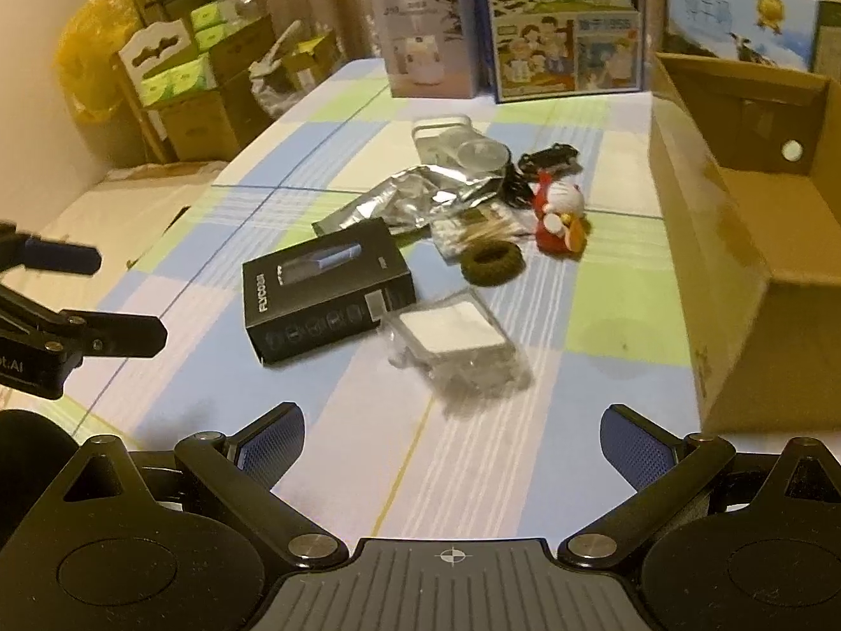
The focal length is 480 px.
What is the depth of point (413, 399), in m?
0.309
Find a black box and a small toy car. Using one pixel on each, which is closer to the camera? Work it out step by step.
Black box: at (327, 289), depth ~ 33.2 cm
Small toy car: at (557, 159), depth ~ 47.1 cm
Compare the depths: 33.2 < 47.1
Closer: black box
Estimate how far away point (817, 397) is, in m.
0.213
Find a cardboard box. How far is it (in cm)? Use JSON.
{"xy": [840, 347], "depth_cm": 18.5}
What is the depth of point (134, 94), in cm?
118.5
